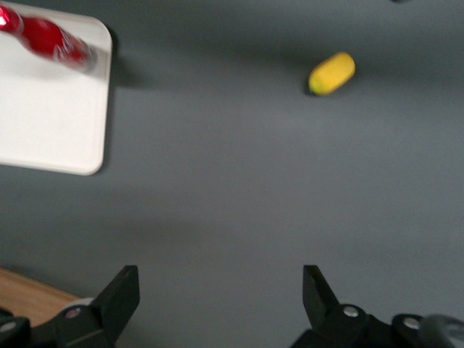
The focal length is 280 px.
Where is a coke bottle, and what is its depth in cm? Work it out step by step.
Pixel: (47, 40)
Edge pixels: (39, 56), (52, 21)
Span in pixels = sqrt((52 - 39)^2 + (56 - 21)^2) = 37 px
Real span: about 4.9 cm
Depth = focal length * real span / span in pixels = 280 * 4.9 / 37 = 37.1 cm
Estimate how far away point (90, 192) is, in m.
0.517
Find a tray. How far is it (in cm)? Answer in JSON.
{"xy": [51, 124], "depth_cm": 49.0}
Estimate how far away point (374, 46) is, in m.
0.512
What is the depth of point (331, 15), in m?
0.498
